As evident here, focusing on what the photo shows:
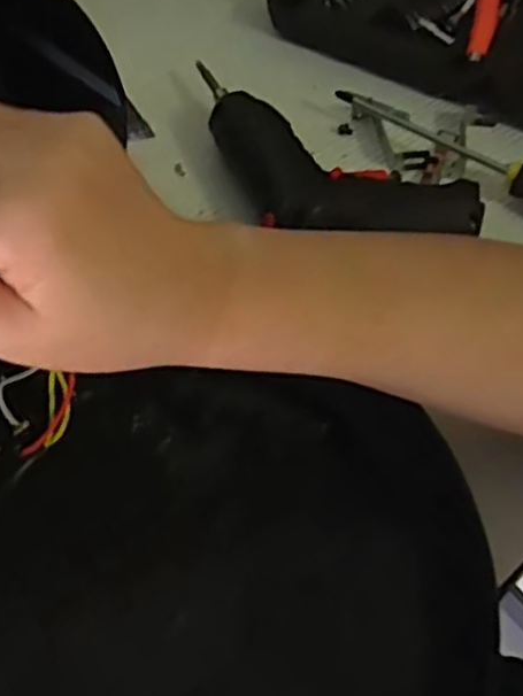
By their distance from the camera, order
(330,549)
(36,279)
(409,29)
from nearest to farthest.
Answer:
(36,279) < (330,549) < (409,29)

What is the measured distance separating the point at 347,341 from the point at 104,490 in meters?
0.14

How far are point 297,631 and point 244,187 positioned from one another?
235 millimetres

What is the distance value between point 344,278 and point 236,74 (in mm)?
309

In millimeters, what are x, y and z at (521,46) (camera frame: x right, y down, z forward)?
(180, -208, 521)

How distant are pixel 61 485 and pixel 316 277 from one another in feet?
0.53

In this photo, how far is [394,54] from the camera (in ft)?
1.73

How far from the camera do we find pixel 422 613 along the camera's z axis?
327mm

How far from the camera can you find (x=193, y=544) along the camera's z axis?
1.191 feet

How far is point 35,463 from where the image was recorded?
14.22 inches

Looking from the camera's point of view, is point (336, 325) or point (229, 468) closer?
point (336, 325)

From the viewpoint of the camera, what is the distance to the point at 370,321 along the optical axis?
0.28 metres

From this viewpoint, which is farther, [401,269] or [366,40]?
[366,40]

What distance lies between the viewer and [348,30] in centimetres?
54.1

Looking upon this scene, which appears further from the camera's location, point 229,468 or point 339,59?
point 339,59

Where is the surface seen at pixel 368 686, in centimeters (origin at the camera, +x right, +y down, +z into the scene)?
(4.1, 12.6, 32.2)

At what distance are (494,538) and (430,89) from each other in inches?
12.28

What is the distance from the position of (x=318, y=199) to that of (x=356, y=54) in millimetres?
177

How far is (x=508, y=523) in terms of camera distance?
334 mm

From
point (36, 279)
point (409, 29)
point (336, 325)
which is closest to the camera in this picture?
point (36, 279)

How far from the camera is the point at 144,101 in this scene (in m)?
0.52

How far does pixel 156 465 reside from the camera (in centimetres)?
37.4

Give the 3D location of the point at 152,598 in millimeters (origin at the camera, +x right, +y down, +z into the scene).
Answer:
(-46, 104, 353)
